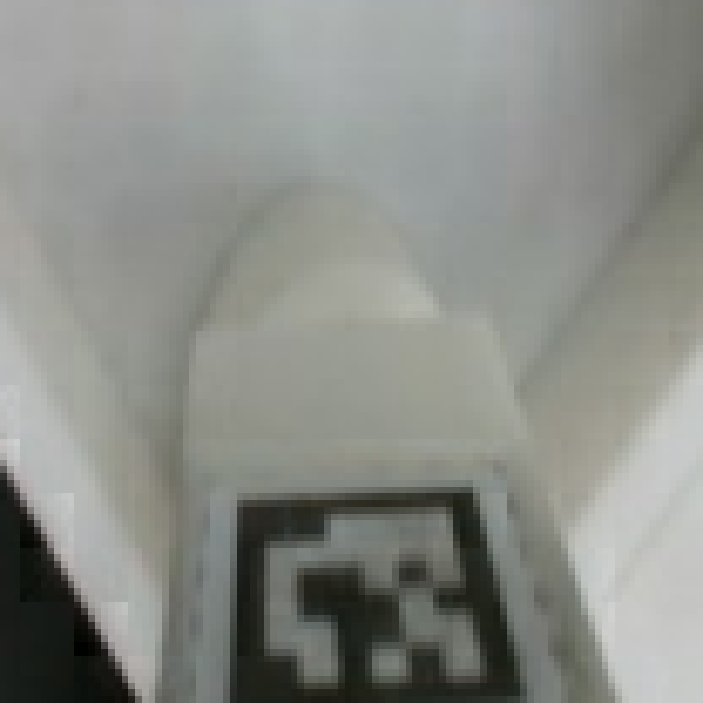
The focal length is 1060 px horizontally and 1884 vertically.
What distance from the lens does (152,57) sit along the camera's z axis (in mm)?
136

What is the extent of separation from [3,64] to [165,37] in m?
0.02

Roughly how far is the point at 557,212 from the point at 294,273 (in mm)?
37

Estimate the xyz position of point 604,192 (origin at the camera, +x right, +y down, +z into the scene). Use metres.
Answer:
(0.035, -0.012, 0.150)

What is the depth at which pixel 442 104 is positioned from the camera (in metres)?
0.14

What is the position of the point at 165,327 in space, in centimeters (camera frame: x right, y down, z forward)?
(-2.5, -0.2, 14.1)

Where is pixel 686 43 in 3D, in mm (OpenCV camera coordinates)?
(46, -24, 148)

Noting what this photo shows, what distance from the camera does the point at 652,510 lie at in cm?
12.9

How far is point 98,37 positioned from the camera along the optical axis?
0.13m

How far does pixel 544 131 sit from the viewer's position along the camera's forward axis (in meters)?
0.15

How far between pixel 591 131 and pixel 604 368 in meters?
0.02

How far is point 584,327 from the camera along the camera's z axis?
148 mm

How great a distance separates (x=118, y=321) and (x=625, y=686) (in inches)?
2.73

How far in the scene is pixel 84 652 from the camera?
0.15 m

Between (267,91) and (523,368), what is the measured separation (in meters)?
0.04

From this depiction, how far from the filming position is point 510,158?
14.7cm

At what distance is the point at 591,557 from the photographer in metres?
0.13
